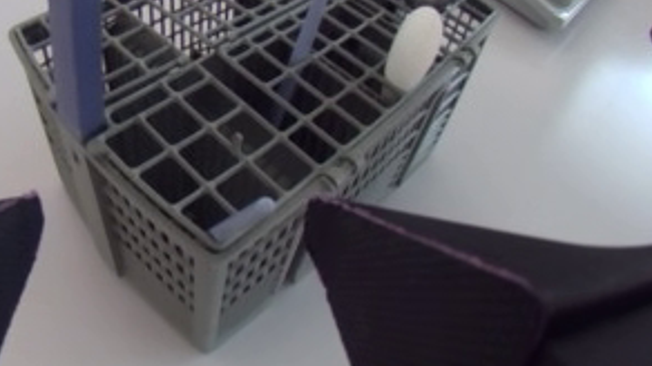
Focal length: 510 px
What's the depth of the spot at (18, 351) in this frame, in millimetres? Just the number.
217
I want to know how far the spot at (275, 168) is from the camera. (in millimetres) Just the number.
181
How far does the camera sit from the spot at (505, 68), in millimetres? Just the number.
435
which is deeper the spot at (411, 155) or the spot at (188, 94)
spot at (411, 155)
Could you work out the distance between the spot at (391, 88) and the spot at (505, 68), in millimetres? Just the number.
271
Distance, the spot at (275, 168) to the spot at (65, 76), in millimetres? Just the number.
80
